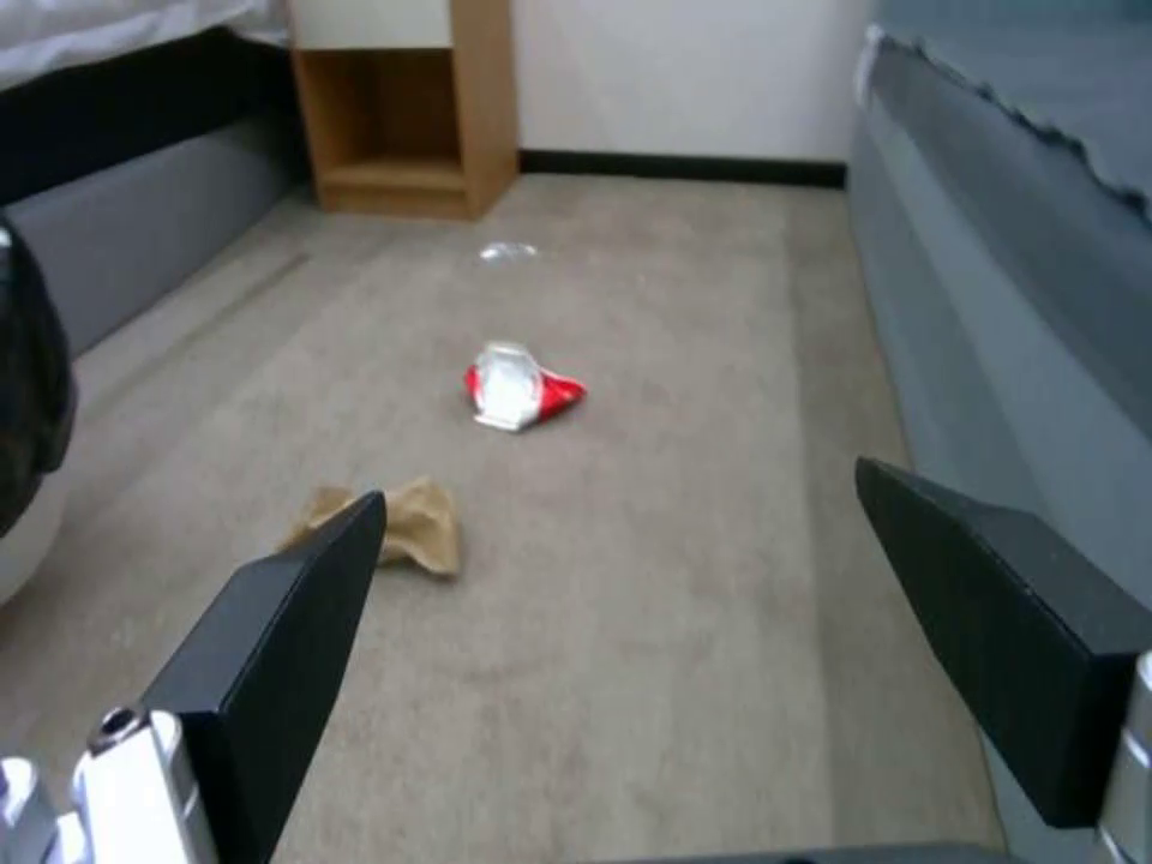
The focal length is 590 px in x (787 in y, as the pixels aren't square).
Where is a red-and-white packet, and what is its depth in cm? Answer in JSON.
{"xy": [521, 390], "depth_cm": 76.6}
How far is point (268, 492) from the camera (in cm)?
68.7
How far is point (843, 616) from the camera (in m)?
0.535
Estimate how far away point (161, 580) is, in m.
0.596
